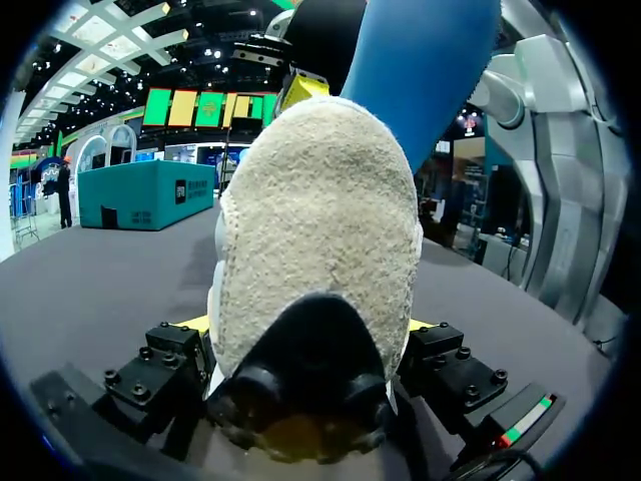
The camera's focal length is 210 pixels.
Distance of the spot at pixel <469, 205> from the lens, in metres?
1.930
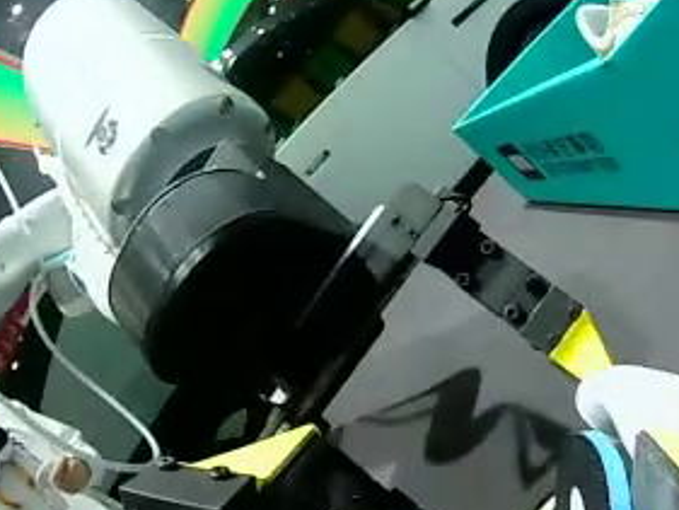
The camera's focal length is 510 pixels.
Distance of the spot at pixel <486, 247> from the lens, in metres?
0.173
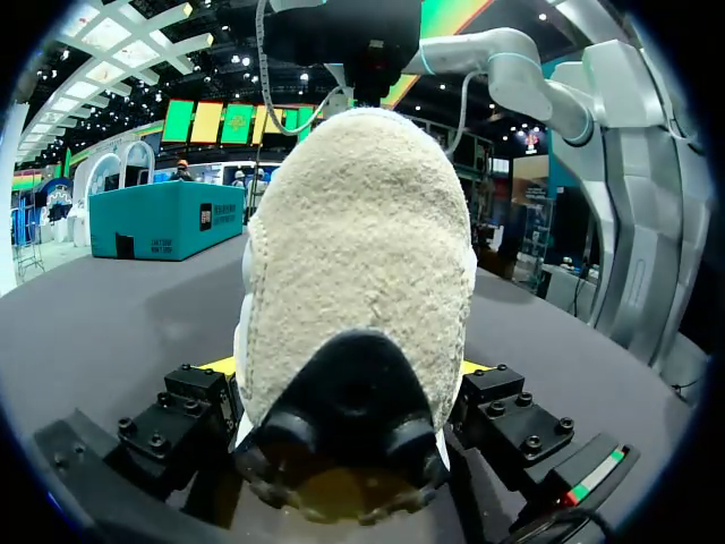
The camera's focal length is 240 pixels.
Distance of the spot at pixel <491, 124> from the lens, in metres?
4.018
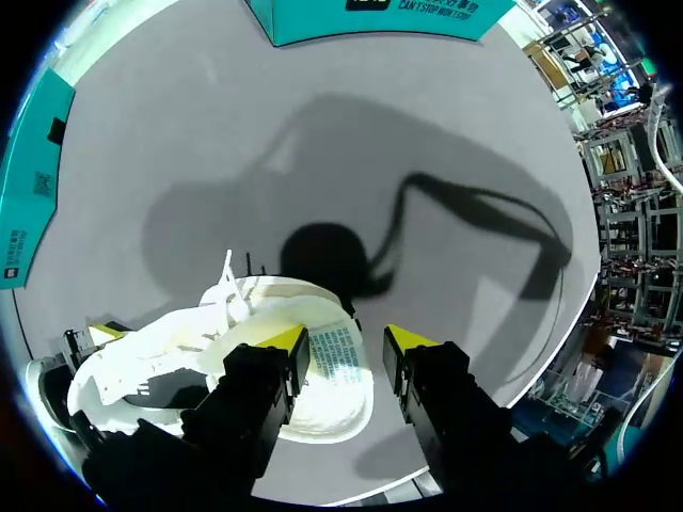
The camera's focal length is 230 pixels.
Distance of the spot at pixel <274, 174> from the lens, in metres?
0.176
